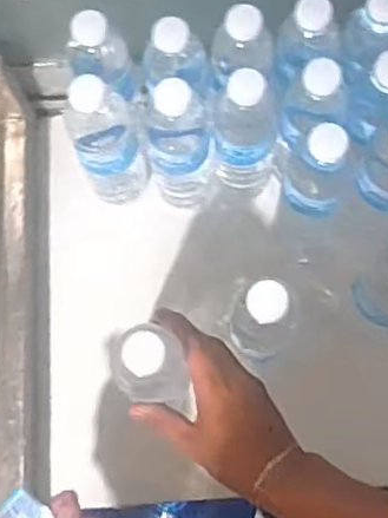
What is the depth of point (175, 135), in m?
0.67
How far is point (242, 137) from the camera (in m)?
0.67
